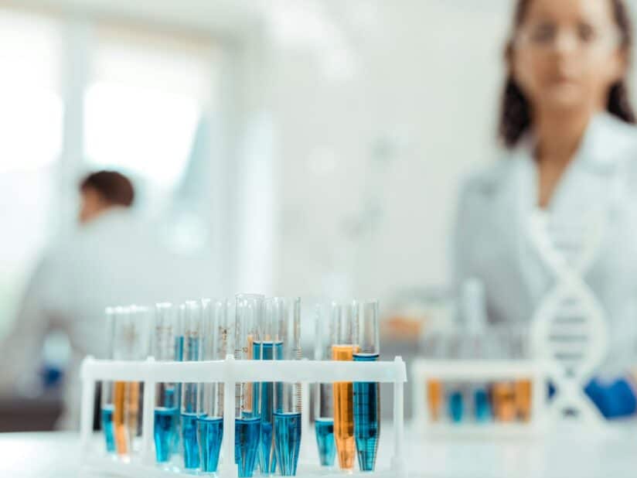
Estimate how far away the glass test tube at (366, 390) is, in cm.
65.3
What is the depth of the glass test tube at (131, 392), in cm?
80.0
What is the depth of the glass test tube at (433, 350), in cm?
129.1
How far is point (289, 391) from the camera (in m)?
0.629
